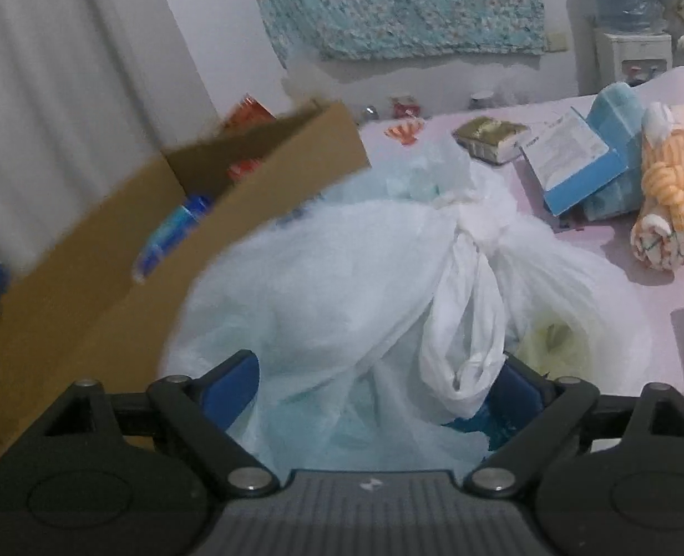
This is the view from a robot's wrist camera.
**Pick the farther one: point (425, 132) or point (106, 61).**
Point (106, 61).

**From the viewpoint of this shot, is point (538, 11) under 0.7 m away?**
No.

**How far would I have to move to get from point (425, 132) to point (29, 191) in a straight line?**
1.44 m.

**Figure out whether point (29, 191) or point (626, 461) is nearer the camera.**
Point (626, 461).

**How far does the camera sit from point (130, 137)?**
1.61 m.

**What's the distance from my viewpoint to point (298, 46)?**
1.94 m.

